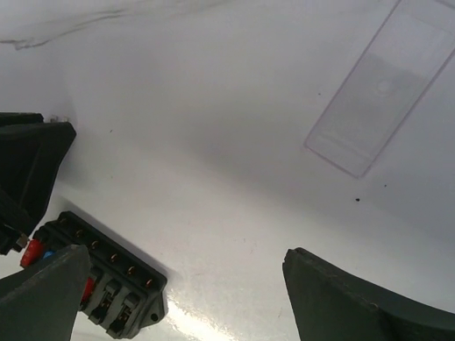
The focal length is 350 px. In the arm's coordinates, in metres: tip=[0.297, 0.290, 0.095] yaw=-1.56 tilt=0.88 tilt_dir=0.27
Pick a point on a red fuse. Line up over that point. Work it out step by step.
Red fuse: at (33, 253)
Where the gripper would land: (222, 235)
Gap right in the image ≈ -0.121 m
Gap up in the image ≈ -0.013 m
Image right, in the arm's axes = (cos(yaw), sin(yaw)) = (cos(-1.56), sin(-1.56)) = (0.011, -1.000)
Image up, in the arm's axes = (-sin(yaw), cos(yaw)) = (1.000, 0.011)
Move = gap right × image right + gap up × image up = -0.121 × (0.011, -1.000) + (-0.013) × (1.000, 0.011) = (-0.014, 0.121) m
Goal = tip + move = (0.297, 0.290) + (-0.014, 0.121) = (0.283, 0.411) m
Length of the move = √((-0.014)² + 0.121²) = 0.122 m
Lined up before moving (within 0.02 m)? 0.122 ≥ 0.02, so no
